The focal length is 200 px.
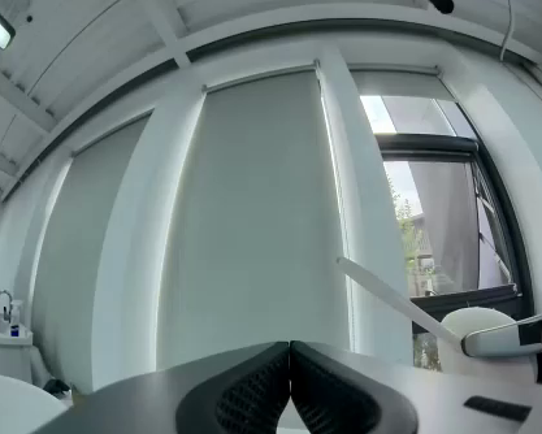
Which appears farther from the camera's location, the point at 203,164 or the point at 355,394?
the point at 203,164

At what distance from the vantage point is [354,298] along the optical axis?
1.973ft

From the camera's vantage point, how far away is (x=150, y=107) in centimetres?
151.1

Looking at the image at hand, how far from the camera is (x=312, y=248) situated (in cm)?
72.2

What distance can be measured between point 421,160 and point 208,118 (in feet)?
4.532

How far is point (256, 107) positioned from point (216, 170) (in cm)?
50.2

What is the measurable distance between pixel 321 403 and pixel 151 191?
1.073m

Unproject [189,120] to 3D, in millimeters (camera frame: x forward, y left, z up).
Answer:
(1235, 542, 649)

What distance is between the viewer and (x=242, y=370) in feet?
0.220

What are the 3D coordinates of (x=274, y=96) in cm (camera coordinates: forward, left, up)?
(117.9, -1.4, 76.4)

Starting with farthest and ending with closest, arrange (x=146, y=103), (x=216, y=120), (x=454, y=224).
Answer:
(x=146, y=103)
(x=216, y=120)
(x=454, y=224)

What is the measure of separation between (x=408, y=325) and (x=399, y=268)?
6.02 inches

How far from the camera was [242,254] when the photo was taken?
79.1cm

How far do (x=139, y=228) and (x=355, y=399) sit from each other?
3.290ft

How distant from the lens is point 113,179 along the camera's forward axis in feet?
4.338

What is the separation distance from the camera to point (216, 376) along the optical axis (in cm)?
6.2

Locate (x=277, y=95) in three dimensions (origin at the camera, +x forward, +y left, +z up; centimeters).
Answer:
(117.9, -3.0, 77.4)

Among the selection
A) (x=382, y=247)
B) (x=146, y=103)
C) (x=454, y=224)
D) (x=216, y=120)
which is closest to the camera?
(x=382, y=247)

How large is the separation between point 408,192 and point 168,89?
1.780 metres

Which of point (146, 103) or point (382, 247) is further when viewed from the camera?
point (146, 103)

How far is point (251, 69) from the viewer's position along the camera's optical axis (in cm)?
131.6

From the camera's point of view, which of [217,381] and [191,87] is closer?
[217,381]

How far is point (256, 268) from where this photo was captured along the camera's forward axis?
0.749m
